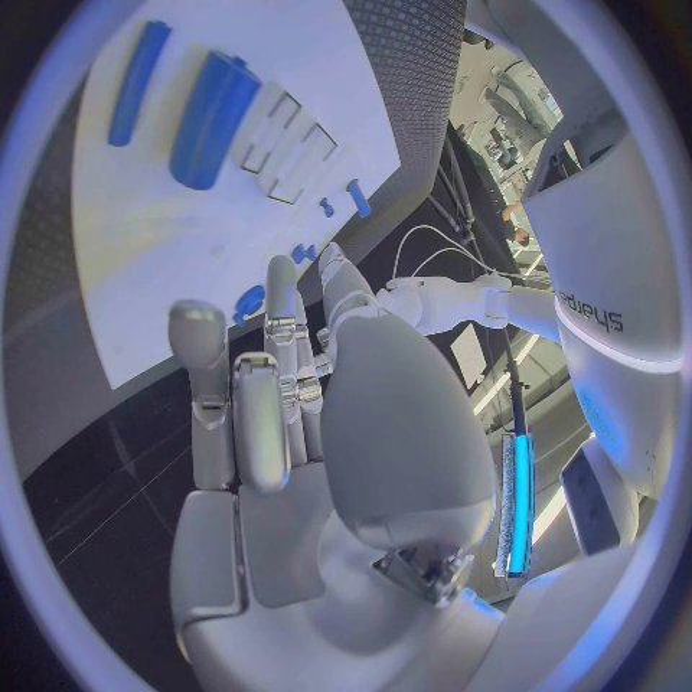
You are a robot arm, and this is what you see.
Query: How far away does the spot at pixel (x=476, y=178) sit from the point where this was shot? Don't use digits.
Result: forty-two inches
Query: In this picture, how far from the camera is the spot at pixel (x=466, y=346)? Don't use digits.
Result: forty-three inches
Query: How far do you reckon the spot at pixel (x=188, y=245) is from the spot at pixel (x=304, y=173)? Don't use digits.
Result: five inches
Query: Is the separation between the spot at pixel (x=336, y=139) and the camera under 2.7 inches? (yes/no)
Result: no
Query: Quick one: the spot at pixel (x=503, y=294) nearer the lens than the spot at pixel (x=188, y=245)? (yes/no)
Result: no
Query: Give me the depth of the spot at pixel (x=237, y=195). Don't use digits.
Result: five inches
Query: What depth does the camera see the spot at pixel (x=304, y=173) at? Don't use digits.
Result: six inches
